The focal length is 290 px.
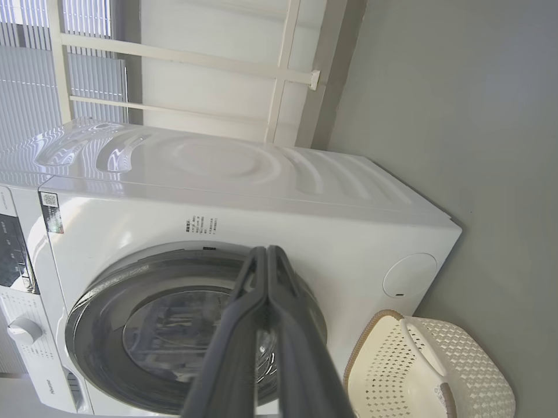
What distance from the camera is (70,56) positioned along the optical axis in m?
0.944

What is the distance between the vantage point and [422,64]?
0.700 metres

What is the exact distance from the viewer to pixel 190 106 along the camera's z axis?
1.115 m

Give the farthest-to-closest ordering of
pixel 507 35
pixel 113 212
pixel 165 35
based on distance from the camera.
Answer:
pixel 165 35 > pixel 507 35 > pixel 113 212

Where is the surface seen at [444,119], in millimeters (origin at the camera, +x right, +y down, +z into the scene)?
(348, -188, 623)

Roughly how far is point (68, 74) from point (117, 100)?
175 millimetres

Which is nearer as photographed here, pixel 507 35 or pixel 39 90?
pixel 507 35

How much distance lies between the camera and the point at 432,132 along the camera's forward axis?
65.5 cm

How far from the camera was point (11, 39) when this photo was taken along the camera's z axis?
0.906 meters

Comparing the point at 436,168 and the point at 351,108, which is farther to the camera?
the point at 351,108

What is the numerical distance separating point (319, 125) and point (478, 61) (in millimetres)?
643

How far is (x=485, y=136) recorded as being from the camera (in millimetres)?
527

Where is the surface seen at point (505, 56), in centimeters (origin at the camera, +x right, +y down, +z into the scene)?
(38.0, -25.8, 49.3)

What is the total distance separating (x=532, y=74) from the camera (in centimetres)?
45.0

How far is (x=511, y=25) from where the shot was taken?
48.4 cm

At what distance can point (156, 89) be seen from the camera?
1.062m

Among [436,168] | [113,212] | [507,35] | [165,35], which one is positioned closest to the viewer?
[113,212]

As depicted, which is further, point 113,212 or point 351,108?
point 351,108

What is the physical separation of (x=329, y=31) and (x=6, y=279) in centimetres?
117.3

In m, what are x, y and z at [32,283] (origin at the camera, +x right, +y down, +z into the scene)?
(-0.362, 0.109, 0.387)

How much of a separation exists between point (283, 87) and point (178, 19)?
455 millimetres

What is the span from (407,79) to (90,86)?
106.7 cm

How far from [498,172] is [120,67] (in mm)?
1165
